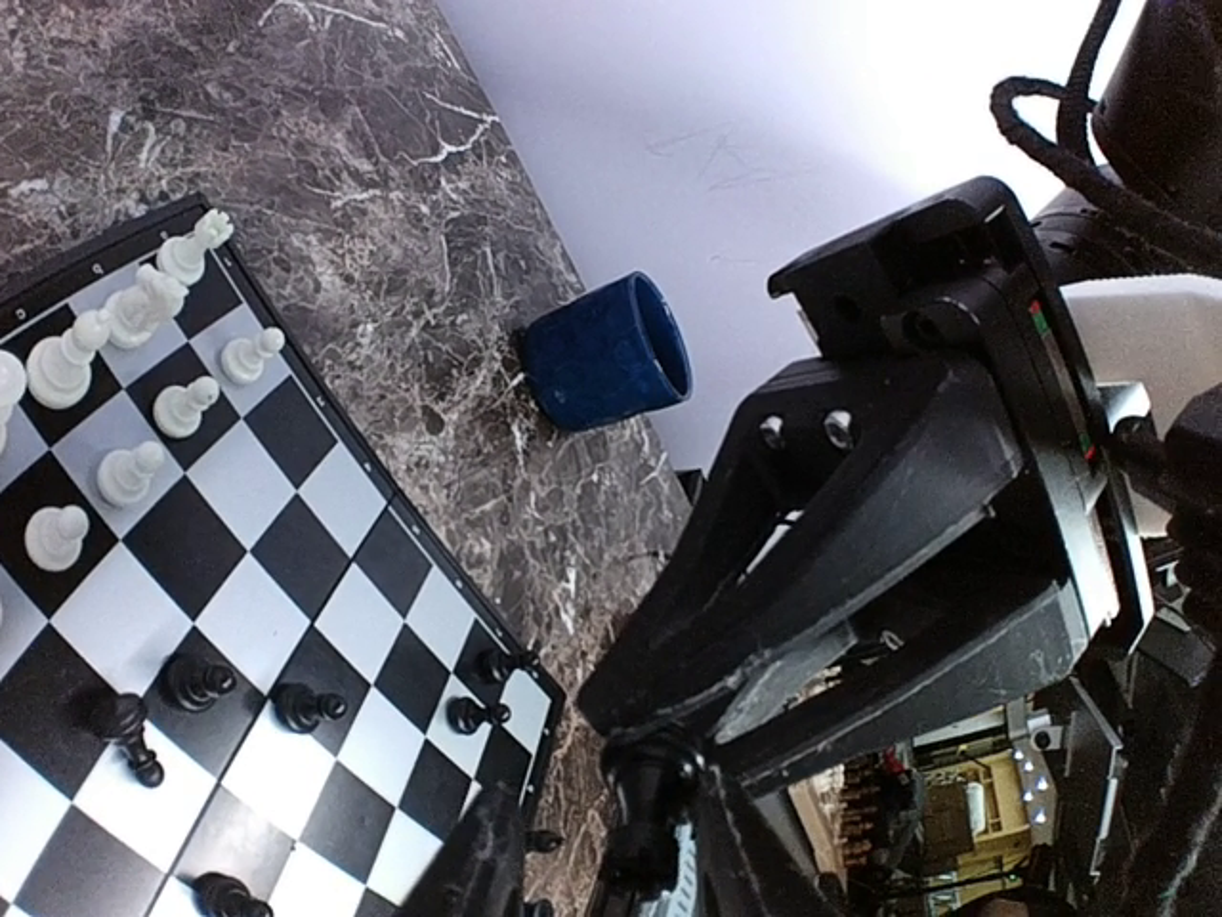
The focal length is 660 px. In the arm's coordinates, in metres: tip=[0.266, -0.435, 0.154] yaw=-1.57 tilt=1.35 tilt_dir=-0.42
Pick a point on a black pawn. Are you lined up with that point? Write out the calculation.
Black pawn: pixel (302, 707)
Spot straight below the gripper: (610, 809)
Offset right in the picture ≈ 0.020 m, after correcting for the viewing angle (in raw pixels, the point is left of the landing spot)
Offset up in the picture ≈ 0.036 m
Picture right, in the arm's axes = (cos(yaw), sin(yaw)) = (cos(-1.57), sin(-1.57)) = (0.001, -1.000)
Picture up, in the arm's axes = (-sin(yaw), cos(yaw)) = (1.000, 0.001)
Move = offset right × picture right + offset up × picture up = 0.020 × (0.001, -1.000) + 0.036 × (1.000, 0.001) = (0.036, -0.020) m
Target = tip + move = (0.266, -0.435) + (0.036, -0.020) = (0.302, -0.455) m
Length of the move = √(0.036² + (-0.020)²) = 0.041 m
Lined up (within 0.02 m)? 0.041 ≥ 0.02, so no
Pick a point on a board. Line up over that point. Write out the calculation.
Board: pixel (273, 558)
Spot straight below the gripper: (610, 809)
Offset right in the picture ≈ 0.002 m
Offset up in the picture ≈ 0.081 m
Picture right, in the arm's axes = (cos(yaw), sin(yaw)) = (cos(-1.57), sin(-1.57)) = (0.001, -1.000)
Picture up, in the arm's axes = (-sin(yaw), cos(yaw)) = (1.000, 0.001)
Move = offset right × picture right + offset up × picture up = 0.002 × (0.001, -1.000) + 0.081 × (1.000, 0.001) = (0.081, -0.002) m
Target = tip + move = (0.266, -0.435) + (0.081, -0.002) = (0.347, -0.437) m
Length of the move = √(0.081² + (-0.002)²) = 0.081 m
Lined up already (within 0.02 m)? 0.081 ≥ 0.02, so no
